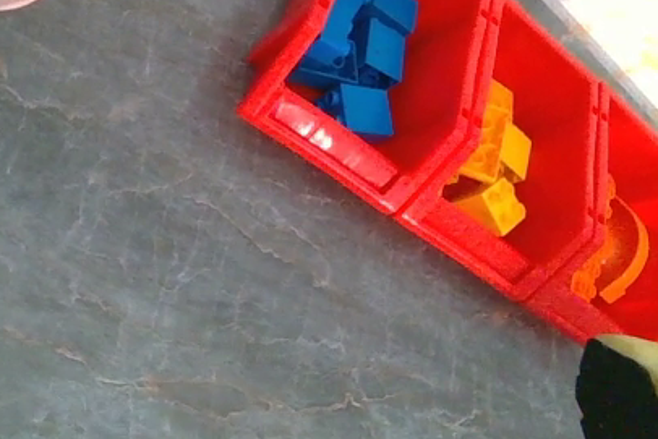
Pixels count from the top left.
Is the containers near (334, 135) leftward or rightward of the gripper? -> Right.
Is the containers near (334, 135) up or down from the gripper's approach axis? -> Down.
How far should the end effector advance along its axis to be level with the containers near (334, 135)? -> 10.4 inches.
